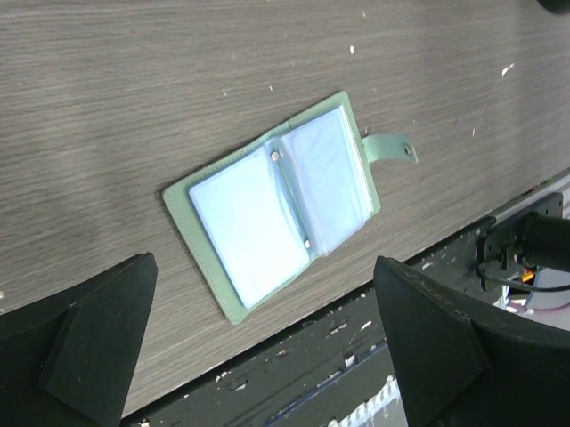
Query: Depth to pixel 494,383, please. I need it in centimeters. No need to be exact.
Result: Roughly 7 cm.
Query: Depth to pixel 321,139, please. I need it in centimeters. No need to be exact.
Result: Roughly 27 cm.
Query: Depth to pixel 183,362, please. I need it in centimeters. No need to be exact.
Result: Roughly 25 cm.
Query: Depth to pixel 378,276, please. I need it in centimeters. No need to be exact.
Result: Roughly 14 cm.
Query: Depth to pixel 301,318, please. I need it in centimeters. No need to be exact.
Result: Roughly 30 cm.
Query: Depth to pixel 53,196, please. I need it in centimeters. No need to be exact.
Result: Roughly 19 cm.
